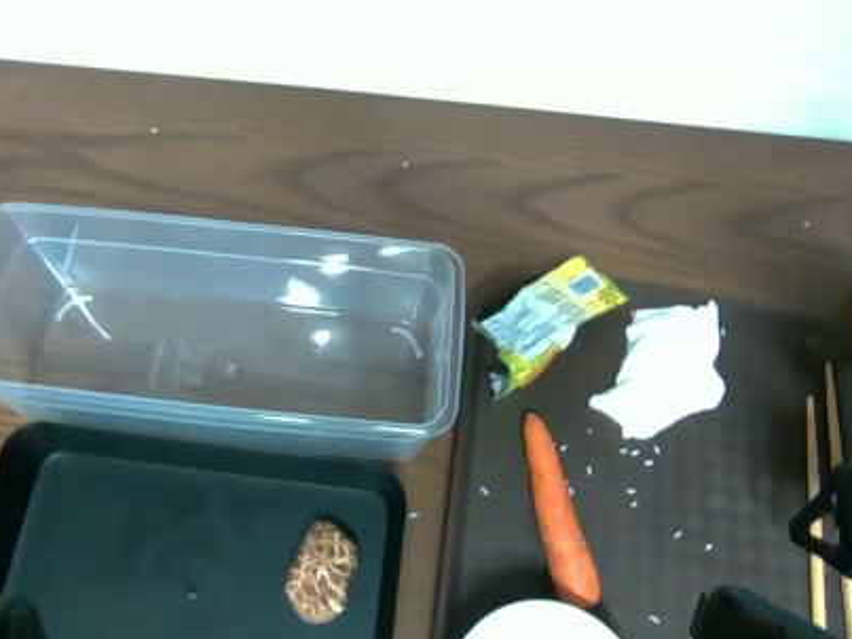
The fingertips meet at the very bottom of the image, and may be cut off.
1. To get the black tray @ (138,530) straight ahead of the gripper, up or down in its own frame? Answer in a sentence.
To aim directly at the black tray @ (138,530), the end effector must shift, in its own frame, down.
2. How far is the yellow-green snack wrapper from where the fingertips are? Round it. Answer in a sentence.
The distance from the fingertips to the yellow-green snack wrapper is 45 cm.
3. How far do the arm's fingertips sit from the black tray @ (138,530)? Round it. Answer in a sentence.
Distance from the claw tips to the black tray @ (138,530) is estimated at 41 cm.
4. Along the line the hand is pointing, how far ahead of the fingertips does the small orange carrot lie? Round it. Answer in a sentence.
The forward distance from the fingertips along the gripper's pointing direction to the small orange carrot is 27 cm.
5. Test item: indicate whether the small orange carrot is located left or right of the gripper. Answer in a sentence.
The side of the gripper that the small orange carrot is on is the right.
